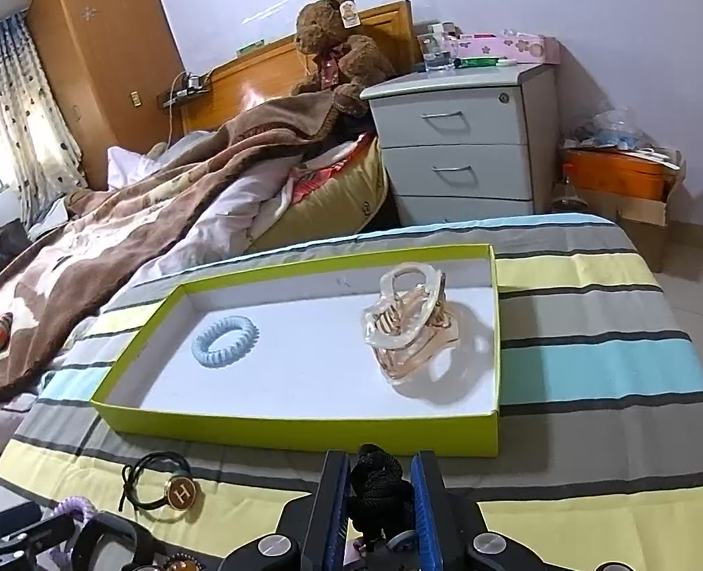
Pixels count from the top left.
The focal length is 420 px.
Question: Depth difference? the grey nightstand at pixel (461, 145) vs. the green tray at pixel (297, 430). Report lengths in cm. Roughly is fine.
Answer: 74 cm

Question: the surface at (357, 469) further from lens than the surface at (366, 333)
Yes or no?
Answer: No

Question: How far back from the lens is the surface at (550, 175)? Report lengths in cm. Roughly is fine.
Answer: 102 cm

Question: Depth of the surface at (612, 83) from the viewer? Report lengths in cm. Roughly is fine.
Answer: 97 cm

Question: Tell me how far into the scene the surface at (468, 260) sits, measured from the camera. Report lengths in cm. Roughly is fine.
Answer: 29 cm

